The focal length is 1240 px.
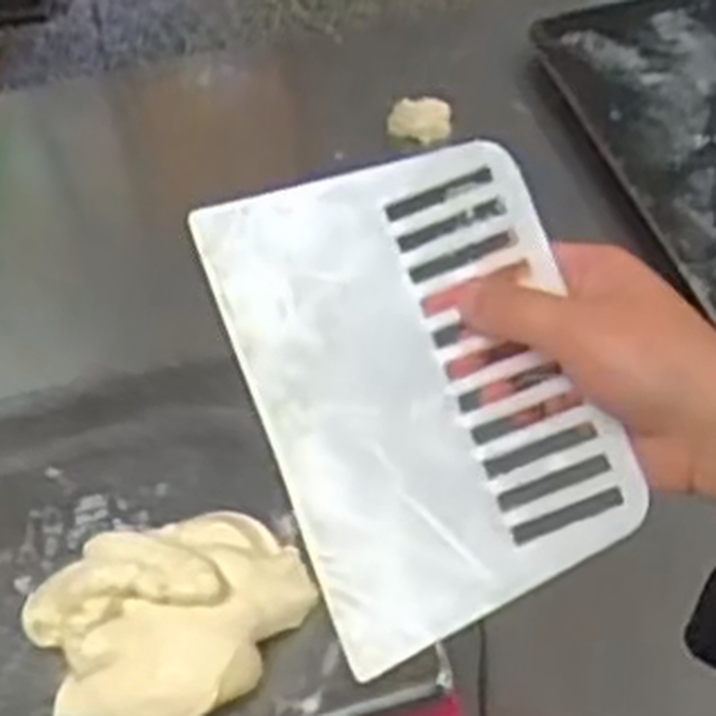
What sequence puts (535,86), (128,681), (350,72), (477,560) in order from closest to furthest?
1. (477,560)
2. (128,681)
3. (535,86)
4. (350,72)

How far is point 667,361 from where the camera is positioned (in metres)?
0.39

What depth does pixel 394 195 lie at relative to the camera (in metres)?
0.44

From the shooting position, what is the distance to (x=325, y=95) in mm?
1118

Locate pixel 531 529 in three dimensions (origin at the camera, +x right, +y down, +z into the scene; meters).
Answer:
(0.060, 0.059, 0.429)

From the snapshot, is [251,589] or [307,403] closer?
[307,403]

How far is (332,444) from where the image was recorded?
0.44 meters

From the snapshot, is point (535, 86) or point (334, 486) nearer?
point (334, 486)

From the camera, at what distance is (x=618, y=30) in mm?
1026

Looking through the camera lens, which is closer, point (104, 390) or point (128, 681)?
point (128, 681)

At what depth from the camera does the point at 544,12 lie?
103.5 cm

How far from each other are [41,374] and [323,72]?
41.0 centimetres

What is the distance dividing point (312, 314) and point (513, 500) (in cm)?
9.6

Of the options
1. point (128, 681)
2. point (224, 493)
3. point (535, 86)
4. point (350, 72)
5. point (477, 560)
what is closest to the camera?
point (477, 560)

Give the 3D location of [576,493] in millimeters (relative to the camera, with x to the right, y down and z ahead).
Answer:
(75, 47, 428)

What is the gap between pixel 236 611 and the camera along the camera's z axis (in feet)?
1.74

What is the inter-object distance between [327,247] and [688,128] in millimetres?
583

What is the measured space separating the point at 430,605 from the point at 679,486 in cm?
9.4

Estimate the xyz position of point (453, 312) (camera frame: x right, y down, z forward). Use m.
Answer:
(0.034, -0.016, 0.436)

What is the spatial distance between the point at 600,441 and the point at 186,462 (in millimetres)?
257

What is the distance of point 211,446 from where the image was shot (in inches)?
24.40

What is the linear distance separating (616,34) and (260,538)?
25.04 inches

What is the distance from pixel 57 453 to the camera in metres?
0.63
